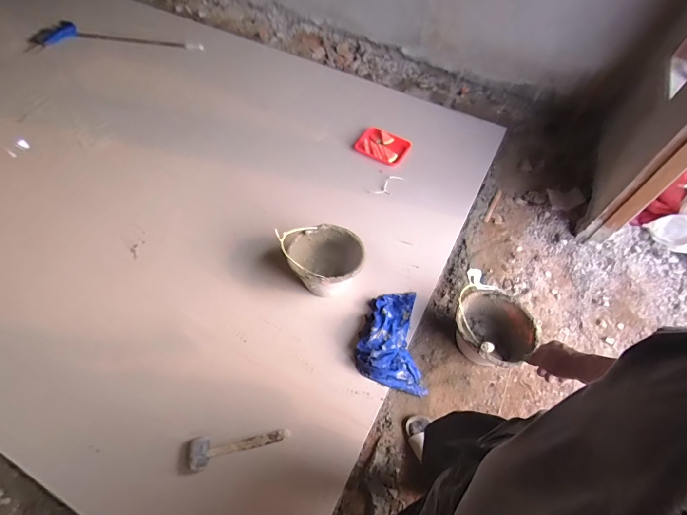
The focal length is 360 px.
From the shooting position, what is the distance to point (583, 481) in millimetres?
230

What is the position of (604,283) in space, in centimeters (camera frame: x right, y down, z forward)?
(110.5, 10.9, 148.1)

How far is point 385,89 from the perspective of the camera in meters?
2.09

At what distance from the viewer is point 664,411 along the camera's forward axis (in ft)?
0.70

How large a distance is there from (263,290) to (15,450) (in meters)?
0.88

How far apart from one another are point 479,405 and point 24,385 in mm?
1531

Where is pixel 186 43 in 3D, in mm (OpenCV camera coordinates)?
(-957, -1311, 2228)

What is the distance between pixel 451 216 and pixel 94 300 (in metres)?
1.53

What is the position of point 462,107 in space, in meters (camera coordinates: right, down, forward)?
(0.727, -0.919, 2.167)

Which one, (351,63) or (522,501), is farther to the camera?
(351,63)

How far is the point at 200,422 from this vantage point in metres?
1.19

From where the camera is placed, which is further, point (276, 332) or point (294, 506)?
point (276, 332)

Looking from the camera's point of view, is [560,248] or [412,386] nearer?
[412,386]

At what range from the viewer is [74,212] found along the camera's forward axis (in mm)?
1584

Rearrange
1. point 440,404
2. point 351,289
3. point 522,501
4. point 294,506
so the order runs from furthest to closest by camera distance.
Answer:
1. point 351,289
2. point 440,404
3. point 294,506
4. point 522,501

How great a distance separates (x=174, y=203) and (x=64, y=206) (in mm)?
432

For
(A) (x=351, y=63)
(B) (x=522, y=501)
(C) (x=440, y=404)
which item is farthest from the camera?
(A) (x=351, y=63)

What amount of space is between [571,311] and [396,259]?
74.2cm

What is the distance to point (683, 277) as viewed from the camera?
146.0 cm

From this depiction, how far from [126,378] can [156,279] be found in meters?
0.39

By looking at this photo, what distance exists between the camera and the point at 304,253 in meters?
1.45

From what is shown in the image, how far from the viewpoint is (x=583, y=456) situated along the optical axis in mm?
242

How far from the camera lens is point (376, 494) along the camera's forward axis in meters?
1.09
